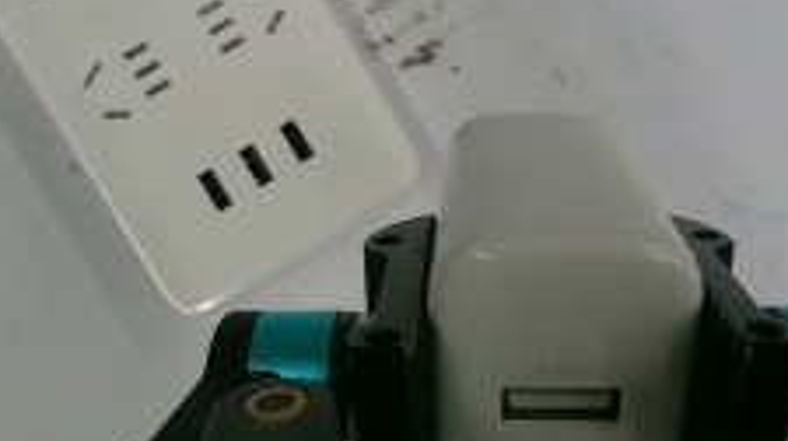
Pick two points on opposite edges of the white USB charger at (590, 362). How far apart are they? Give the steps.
True size ≈ 2.9 cm
Edge pixels: (440, 344), (687, 375)
Size in the image = √((687 - 440)² + (375 - 344)²) = 249 px
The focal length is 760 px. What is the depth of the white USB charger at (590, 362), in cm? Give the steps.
Distance from the camera = focal length × true size / size in the image = 760 × 2.9 / 249 = 8.9 cm
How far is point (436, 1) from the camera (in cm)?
25.8
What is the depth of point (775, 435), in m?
0.080
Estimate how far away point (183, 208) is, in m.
0.224
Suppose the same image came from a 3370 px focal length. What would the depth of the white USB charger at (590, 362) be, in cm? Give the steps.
Distance from the camera = focal length × true size / size in the image = 3370 × 2.9 / 249 = 39.2 cm
